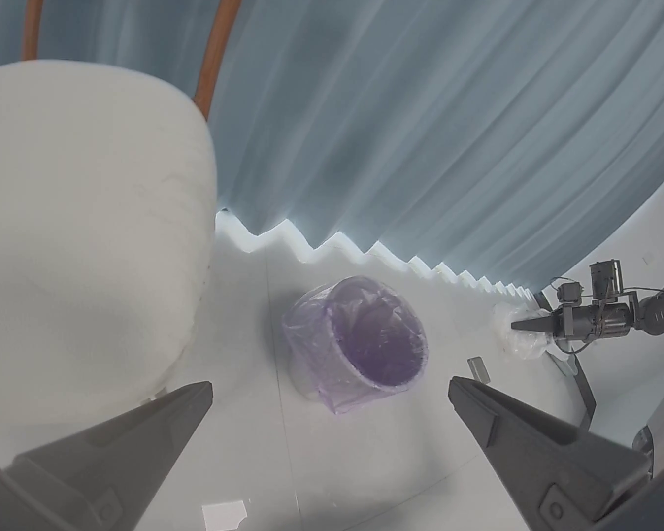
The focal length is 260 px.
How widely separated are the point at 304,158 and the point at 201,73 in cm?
34.8

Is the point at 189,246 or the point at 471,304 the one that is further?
the point at 471,304

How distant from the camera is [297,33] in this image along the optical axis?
1.302 feet

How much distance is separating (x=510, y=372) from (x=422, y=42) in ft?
4.32

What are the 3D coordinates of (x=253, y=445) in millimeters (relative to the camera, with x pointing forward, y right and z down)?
(466, -166, 387)

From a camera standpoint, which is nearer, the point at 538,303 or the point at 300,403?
the point at 300,403

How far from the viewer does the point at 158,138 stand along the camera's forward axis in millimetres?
187

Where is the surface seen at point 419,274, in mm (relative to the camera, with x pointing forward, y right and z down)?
(1092, 385, 41)

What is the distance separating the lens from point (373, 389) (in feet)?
1.28

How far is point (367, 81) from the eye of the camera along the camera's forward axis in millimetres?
505

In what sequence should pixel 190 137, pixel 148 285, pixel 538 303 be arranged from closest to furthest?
pixel 148 285
pixel 190 137
pixel 538 303

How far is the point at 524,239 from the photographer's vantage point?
3.432ft

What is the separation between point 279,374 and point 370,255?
0.59 metres

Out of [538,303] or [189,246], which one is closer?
[189,246]

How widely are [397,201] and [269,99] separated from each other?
20.51 inches

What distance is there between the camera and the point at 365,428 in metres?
0.59

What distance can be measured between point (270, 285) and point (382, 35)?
671 mm

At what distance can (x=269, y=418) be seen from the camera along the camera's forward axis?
1.676 feet

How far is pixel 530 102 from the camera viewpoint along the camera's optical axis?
0.54 metres

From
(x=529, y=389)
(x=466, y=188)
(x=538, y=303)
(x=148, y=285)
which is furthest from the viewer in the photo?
(x=538, y=303)

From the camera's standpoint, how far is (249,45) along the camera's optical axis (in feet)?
1.27

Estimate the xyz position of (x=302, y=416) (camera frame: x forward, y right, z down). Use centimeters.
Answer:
(54.5, -6.8, 35.5)

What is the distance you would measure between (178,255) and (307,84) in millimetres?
520
